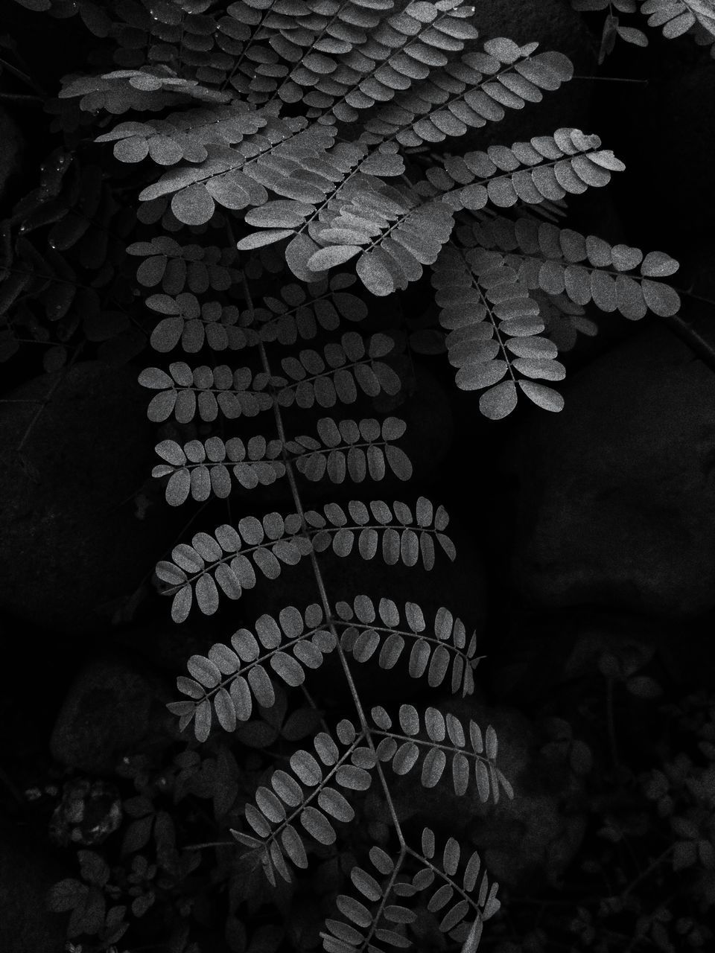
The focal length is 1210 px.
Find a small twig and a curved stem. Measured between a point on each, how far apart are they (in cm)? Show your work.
Small twig: at (614, 79), depth ~ 57.8 cm
Curved stem: at (322, 581), depth ~ 54.0 cm
Gap in the image plane ~ 27.5 cm
Depth gap = 57.8 - 54.0 = 3.8 cm
Straight-line distance = sqrt(gap in the image plane**2 + depth gap**2) = sqrt(27.5**2 + 3.8**2) = 27.8 cm
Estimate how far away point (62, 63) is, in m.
0.583
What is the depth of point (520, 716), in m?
0.681
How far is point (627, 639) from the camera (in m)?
0.697
